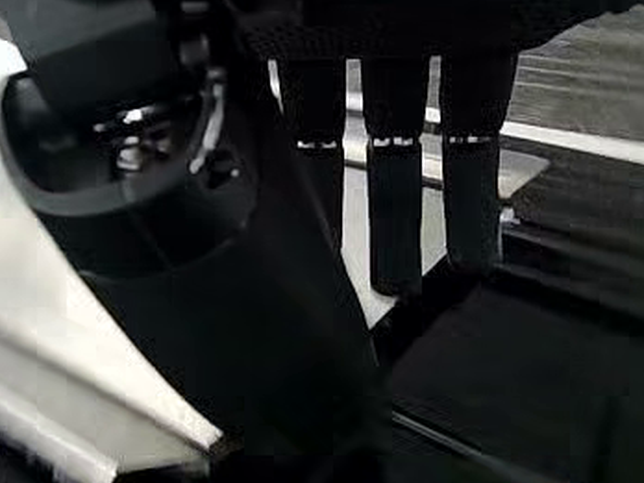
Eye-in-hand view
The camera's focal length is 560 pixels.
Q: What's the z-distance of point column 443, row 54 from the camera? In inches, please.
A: About 3.0 inches from the camera.
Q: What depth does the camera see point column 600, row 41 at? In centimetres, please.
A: That's 52.6 centimetres.
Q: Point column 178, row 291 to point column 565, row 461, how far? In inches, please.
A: I'd say 4.3 inches.
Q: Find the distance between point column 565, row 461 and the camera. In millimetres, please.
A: I'd say 132 millimetres.
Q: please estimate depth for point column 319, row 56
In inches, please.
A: 2.9 inches.
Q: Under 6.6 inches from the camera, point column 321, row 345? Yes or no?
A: yes
